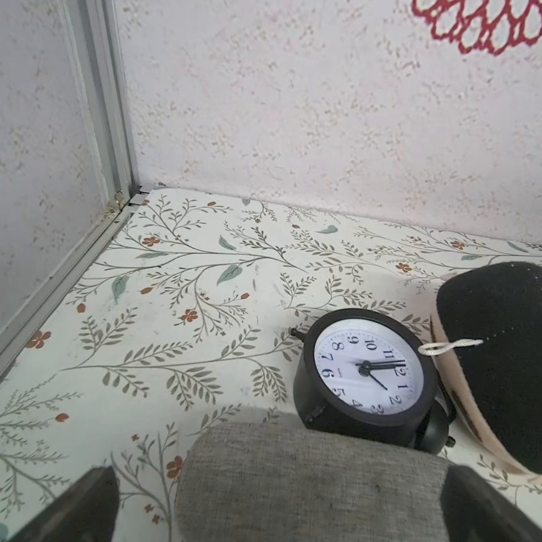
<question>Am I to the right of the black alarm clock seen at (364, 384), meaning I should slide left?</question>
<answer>no</answer>
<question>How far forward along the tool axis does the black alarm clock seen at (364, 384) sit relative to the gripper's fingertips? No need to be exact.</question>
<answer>~0.10 m</answer>
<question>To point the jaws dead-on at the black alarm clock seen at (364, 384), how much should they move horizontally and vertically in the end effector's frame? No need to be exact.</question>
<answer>0.05 m right / 0.06 m down</answer>
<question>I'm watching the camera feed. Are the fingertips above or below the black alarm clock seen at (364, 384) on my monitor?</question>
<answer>below</answer>
